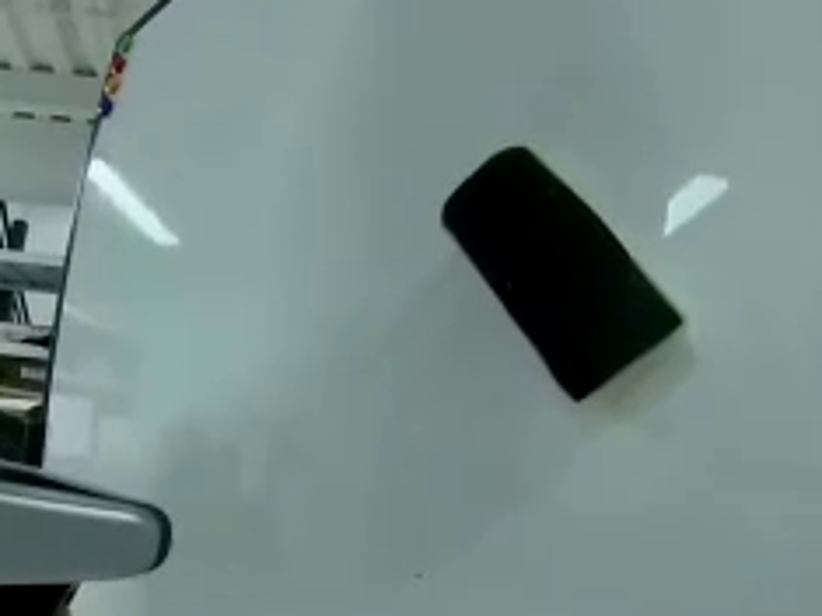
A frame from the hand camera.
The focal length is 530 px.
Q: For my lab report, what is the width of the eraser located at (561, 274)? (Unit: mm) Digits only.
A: 58
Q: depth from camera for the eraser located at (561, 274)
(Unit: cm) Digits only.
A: 21.8
